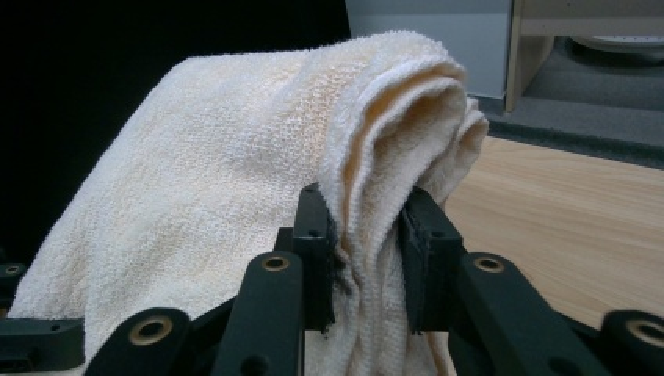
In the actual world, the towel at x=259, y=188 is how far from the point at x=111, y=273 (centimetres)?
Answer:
6.3
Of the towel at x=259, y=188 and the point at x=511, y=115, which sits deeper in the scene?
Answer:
point at x=511, y=115
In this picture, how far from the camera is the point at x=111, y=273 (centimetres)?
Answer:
12.0
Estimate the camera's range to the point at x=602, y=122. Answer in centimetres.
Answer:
120.8
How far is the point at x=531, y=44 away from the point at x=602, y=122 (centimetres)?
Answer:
40.4
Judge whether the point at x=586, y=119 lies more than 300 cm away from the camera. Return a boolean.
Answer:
False
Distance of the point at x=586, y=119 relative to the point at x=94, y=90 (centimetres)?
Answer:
157.6
